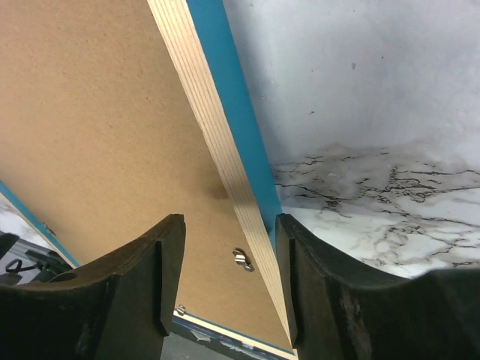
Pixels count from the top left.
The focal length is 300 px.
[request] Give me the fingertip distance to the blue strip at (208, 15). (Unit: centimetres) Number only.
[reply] 9.1
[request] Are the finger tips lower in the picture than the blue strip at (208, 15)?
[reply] yes
